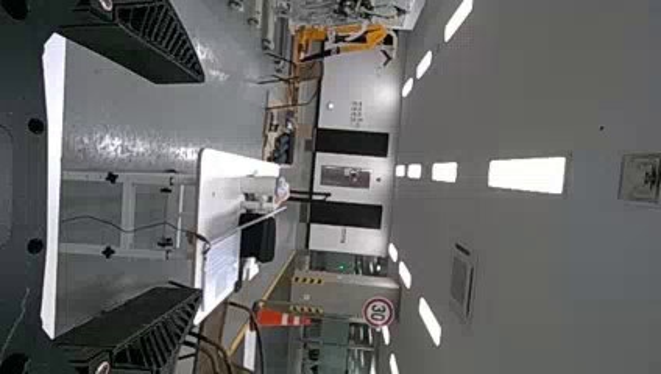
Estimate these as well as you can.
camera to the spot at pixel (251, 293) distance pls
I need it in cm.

494.6 cm

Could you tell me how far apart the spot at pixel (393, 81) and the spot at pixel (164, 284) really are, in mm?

7930 mm

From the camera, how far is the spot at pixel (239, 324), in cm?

427.9 cm

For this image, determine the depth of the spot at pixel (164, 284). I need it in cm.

226.2 cm

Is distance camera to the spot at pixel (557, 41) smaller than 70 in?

no

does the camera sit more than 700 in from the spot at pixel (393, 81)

no

